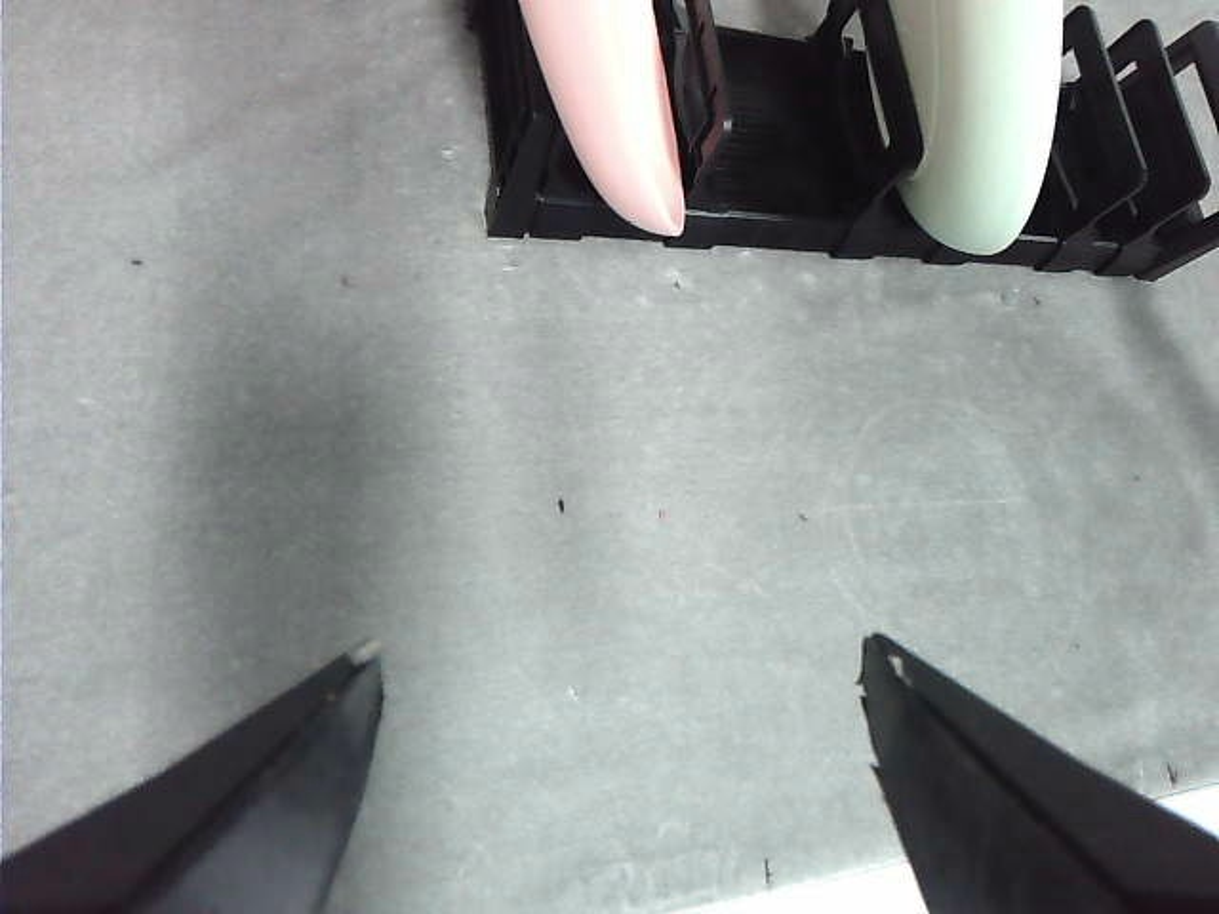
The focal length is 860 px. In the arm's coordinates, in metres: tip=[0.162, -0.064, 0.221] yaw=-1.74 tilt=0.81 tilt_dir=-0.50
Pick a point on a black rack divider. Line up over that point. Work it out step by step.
Black rack divider: pixel (793, 166)
Spot straight below the gripper: (441, 757)
Gap right in the picture ≈ 0.146 m
Gap up in the picture ≈ 0.273 m
Picture right, in the arm's axes = (cos(yaw), sin(yaw)) = (cos(-1.74), sin(-1.74)) = (-0.168, -0.986)
Picture up, in the arm's axes = (-sin(yaw), cos(yaw)) = (0.986, -0.168)
Move = gap right × picture right + gap up × picture up = 0.146 × (-0.168, -0.986) + 0.273 × (0.986, -0.168) = (0.245, -0.190) m
Goal = tip + move = (0.162, -0.064) + (0.245, -0.190) = (0.407, -0.254) m
Distance to move = √(0.245² + (-0.190)²) = 0.310 m
Lined up to begin with (within 0.02 m)? 0.310 ≥ 0.02, so no
